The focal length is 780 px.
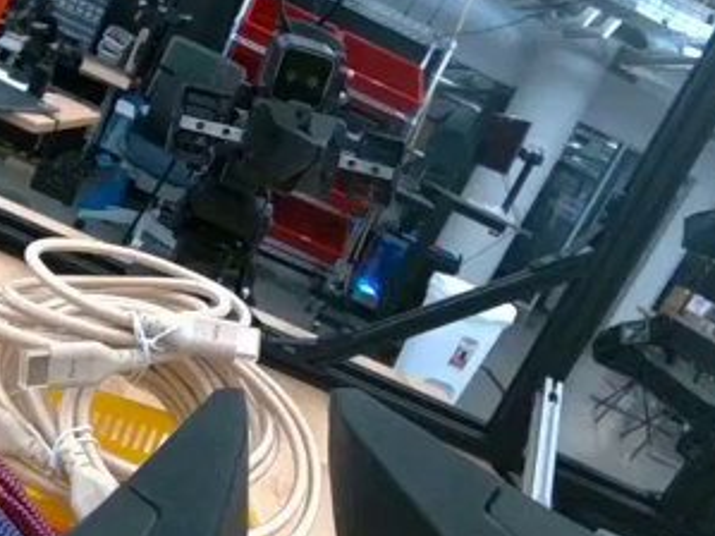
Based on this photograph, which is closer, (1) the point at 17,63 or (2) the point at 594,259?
(2) the point at 594,259

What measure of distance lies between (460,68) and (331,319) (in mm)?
1887

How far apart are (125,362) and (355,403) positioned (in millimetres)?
252

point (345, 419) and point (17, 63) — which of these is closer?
point (345, 419)

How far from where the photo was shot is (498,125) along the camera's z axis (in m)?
4.655

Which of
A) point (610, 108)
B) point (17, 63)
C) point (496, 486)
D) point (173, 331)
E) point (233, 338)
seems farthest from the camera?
point (610, 108)

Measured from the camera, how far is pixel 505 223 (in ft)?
15.193

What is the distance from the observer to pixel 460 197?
4722 millimetres

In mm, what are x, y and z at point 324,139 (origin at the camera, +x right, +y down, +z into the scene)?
(-27, -94, 580)

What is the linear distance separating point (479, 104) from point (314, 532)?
4881 millimetres

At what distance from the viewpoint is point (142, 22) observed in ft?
15.910

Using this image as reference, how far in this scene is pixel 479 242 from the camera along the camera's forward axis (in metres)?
4.871

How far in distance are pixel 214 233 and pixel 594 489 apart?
485mm

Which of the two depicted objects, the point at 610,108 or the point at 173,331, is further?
the point at 610,108

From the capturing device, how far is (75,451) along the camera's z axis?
304 millimetres

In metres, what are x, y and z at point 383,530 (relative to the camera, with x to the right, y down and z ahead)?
(0.002, 0.028, 0.083)

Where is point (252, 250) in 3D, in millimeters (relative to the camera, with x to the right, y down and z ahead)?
(-105, -17, 751)

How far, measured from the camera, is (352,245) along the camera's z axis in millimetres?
4894

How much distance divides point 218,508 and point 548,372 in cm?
78.2

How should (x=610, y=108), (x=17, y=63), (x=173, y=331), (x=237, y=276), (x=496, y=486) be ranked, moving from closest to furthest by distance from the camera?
(x=496, y=486)
(x=173, y=331)
(x=237, y=276)
(x=17, y=63)
(x=610, y=108)

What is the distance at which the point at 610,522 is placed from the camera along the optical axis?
34.25 inches

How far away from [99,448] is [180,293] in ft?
0.351

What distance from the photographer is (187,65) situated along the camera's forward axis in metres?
4.502
